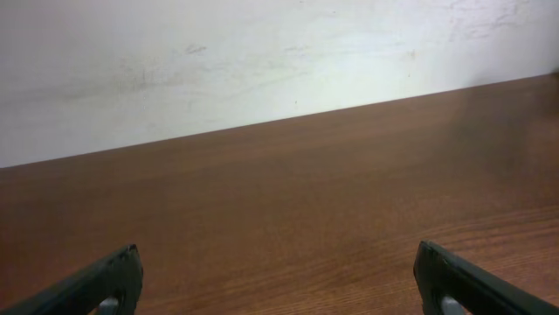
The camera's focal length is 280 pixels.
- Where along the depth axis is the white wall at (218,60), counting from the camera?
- 21.9in
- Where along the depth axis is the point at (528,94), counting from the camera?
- 23.5in
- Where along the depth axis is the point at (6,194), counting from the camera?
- 19.6in
